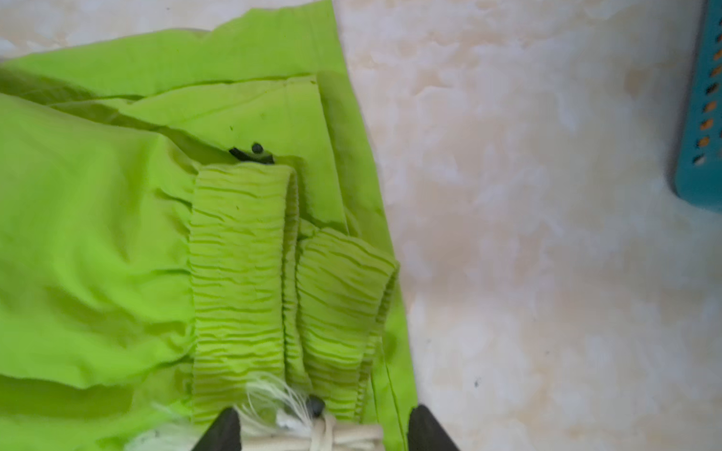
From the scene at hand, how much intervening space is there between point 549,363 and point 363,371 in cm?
12.8

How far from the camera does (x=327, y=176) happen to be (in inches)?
7.27

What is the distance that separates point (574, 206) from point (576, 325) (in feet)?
0.235

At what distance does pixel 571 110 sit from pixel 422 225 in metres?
0.123

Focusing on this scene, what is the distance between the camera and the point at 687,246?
239mm

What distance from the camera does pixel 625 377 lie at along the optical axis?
0.735ft

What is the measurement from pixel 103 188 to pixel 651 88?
1.108 ft

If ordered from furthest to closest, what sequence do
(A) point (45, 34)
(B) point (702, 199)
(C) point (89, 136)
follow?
(B) point (702, 199) > (A) point (45, 34) > (C) point (89, 136)

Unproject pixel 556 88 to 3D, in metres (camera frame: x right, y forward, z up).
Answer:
(0.125, 0.232, 0.084)

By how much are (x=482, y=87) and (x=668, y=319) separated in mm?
186

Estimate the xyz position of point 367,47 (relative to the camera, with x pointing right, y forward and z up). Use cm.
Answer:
(0.2, 21.2, 10.6)

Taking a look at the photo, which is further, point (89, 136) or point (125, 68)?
point (125, 68)

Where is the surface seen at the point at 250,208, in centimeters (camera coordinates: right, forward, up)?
(-5.5, 15.1, 0.7)

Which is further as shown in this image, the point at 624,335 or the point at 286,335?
the point at 624,335

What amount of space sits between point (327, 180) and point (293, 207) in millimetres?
30

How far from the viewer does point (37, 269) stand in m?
0.133

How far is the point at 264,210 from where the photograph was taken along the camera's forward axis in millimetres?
152

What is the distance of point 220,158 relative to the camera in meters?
0.180

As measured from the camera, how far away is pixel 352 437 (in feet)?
0.462

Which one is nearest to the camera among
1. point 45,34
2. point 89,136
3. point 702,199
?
point 89,136

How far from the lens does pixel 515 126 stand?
225 mm

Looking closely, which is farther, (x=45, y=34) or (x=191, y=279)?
(x=45, y=34)

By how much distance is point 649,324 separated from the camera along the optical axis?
0.230 meters
